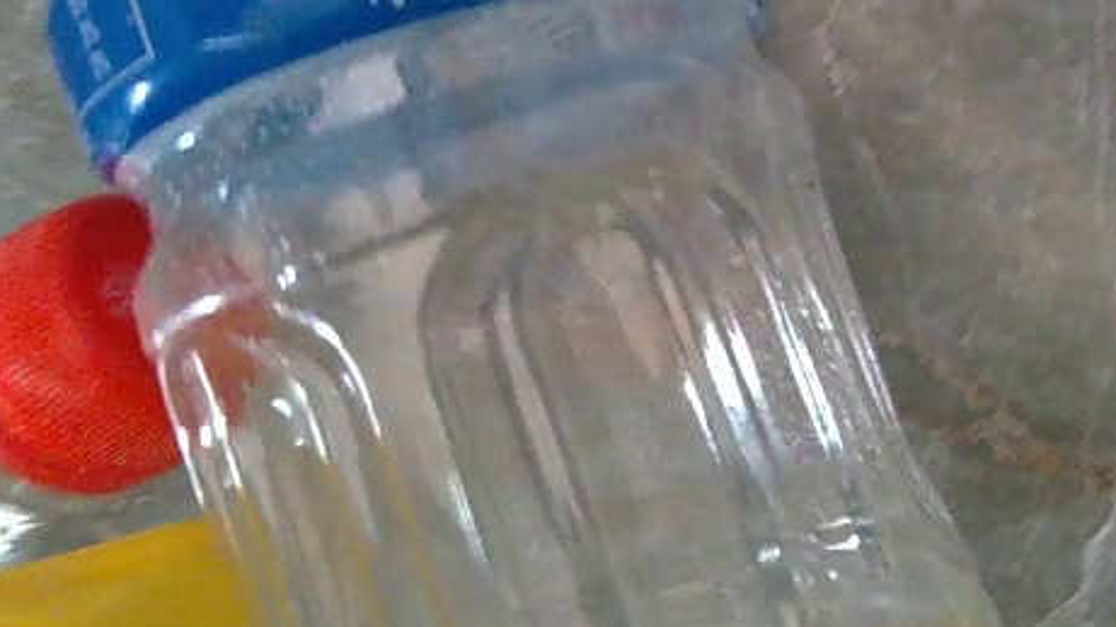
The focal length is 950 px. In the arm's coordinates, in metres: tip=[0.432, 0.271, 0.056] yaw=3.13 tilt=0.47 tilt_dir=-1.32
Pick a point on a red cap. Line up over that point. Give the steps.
Red cap: at (35, 347)
Where the gripper would land: (732, 465)
Error right in the image ≈ -0.063 m
Error up in the image ≈ 0.021 m
Image right, in the arm's axes = (cos(yaw), sin(yaw)) = (cos(3.13), sin(3.13)) = (-1.000, 0.012)
Image up, in the arm's axes = (-sin(yaw), cos(yaw)) = (-0.012, -1.000)
Move = error right * image right + error up * image up = -0.063 * (-1.000, 0.012) + 0.021 * (-0.012, -1.000) = (0.063, -0.022) m
Goal = tip + move = (0.432, 0.271) + (0.063, -0.022) = (0.495, 0.249) m
Length of the move = sqrt(0.063^2 + (-0.022)^2) = 0.067 m
Lined up to begin with (within 0.02 m)? 0.067 >= 0.02, so no
